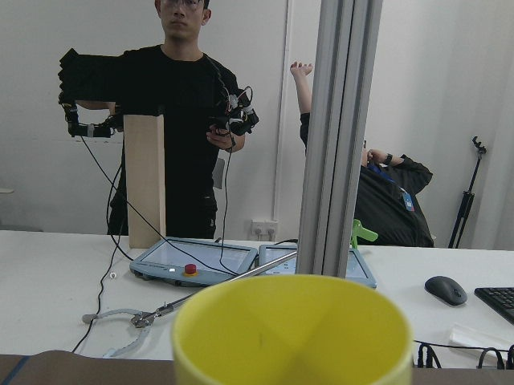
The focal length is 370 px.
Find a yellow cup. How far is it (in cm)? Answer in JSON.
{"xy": [279, 329], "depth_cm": 13.8}
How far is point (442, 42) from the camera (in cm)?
225.3
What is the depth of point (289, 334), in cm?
13.9
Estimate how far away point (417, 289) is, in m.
0.974
